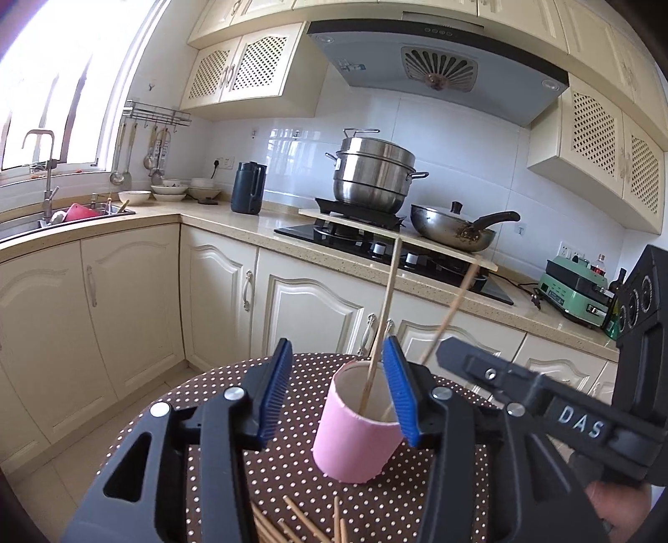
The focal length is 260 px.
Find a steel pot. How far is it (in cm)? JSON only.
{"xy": [363, 195], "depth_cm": 78.7}
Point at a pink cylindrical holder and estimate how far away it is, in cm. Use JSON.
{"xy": [353, 445], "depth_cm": 17.3}
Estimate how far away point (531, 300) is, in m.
0.695
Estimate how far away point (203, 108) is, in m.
1.010
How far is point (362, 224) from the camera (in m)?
0.752
